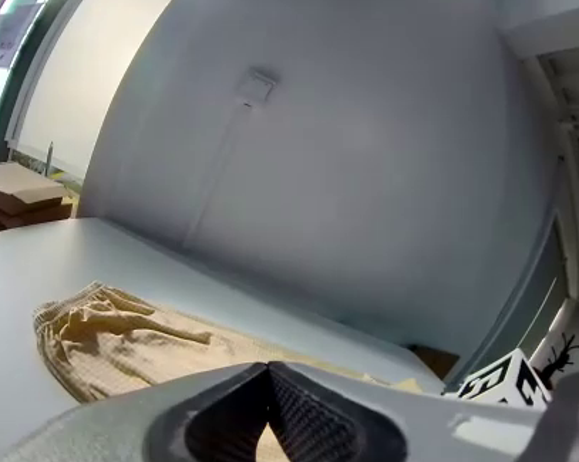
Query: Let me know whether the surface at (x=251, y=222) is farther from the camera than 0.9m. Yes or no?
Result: No
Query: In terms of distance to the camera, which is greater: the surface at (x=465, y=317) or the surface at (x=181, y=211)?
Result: The surface at (x=465, y=317)
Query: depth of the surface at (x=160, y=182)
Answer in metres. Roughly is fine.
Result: 0.55m
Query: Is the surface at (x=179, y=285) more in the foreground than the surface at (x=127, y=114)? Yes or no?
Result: Yes
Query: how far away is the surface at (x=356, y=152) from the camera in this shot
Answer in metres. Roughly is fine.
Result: 0.66m
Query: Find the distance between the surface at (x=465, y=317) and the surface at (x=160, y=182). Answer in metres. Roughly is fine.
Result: 1.58m
